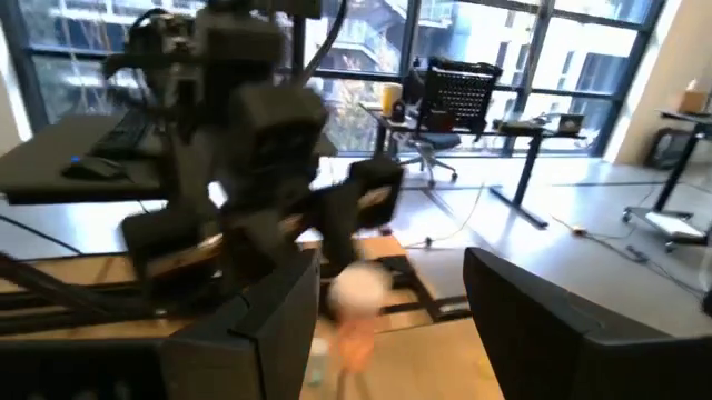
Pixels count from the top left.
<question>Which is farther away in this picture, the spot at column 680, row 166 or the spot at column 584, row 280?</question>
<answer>the spot at column 680, row 166</answer>
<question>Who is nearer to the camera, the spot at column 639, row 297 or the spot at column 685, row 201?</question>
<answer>the spot at column 639, row 297</answer>
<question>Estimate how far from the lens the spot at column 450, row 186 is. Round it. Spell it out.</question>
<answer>three hundred fifty centimetres</answer>
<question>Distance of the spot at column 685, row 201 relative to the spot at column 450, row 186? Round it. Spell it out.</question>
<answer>two hundred twenty-seven centimetres</answer>
